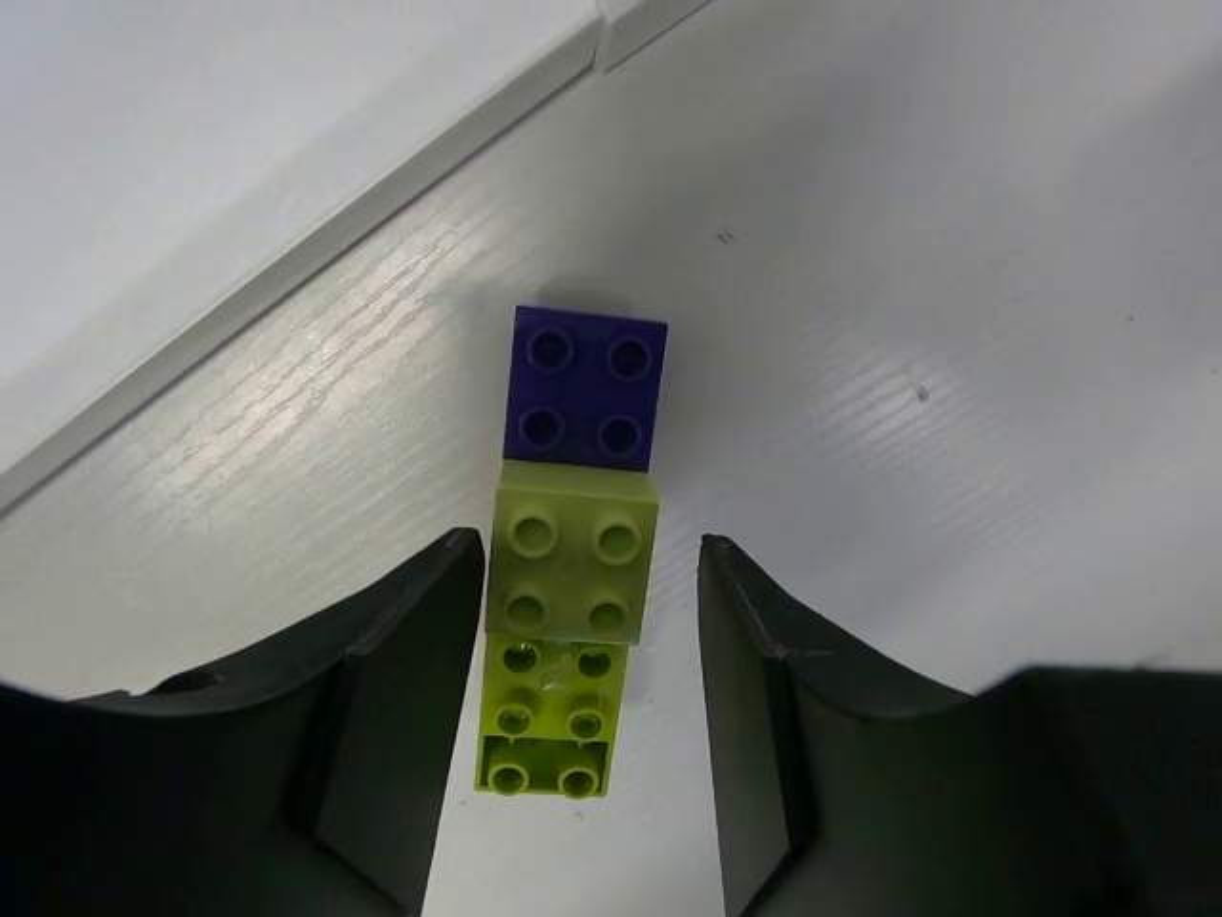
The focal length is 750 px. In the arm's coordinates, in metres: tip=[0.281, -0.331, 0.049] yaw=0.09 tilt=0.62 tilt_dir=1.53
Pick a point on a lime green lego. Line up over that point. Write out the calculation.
Lime green lego: at (575, 526)
Spot straight below the gripper: (580, 549)
Error right in the picture ≈ 0.000 m
Error up in the picture ≈ 0.007 m
Picture right, in the arm's axes = (cos(yaw), sin(yaw)) = (cos(0.09), sin(0.09)) = (0.996, 0.090)
Picture up, in the arm's axes = (-sin(yaw), cos(yaw)) = (-0.090, 0.996)
Move = error right * picture right + error up * picture up = 0.000 * (0.996, 0.090) + 0.007 * (-0.090, 0.996) = (-0.001, 0.007) m
Goal = tip + move = (0.281, -0.331) + (-0.001, 0.007) = (0.280, -0.324) m
Length of the move = sqrt((-0.001)^2 + 0.007^2) = 0.007 m
Already lined up (within 0.02 m)? 0.007 < 0.02, so yes
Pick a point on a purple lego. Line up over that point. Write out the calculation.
Purple lego: at (587, 371)
Spot straight below the gripper: (580, 549)
Error right in the picture ≈ 0.003 m
Error up in the picture ≈ 0.034 m
Picture right, in the arm's axes = (cos(yaw), sin(yaw)) = (cos(0.09), sin(0.09)) = (0.996, 0.090)
Picture up, in the arm's axes = (-sin(yaw), cos(yaw)) = (-0.090, 0.996)
Move = error right * picture right + error up * picture up = 0.003 * (0.996, 0.090) + 0.034 * (-0.090, 0.996) = (0.000, 0.034) m
Goal = tip + move = (0.281, -0.331) + (0.000, 0.034) = (0.281, -0.297) m
Length of the move = sqrt(0.000^2 + 0.034^2) = 0.034 m
Already lined up (within 0.02 m)? 0.034 >= 0.02, so no
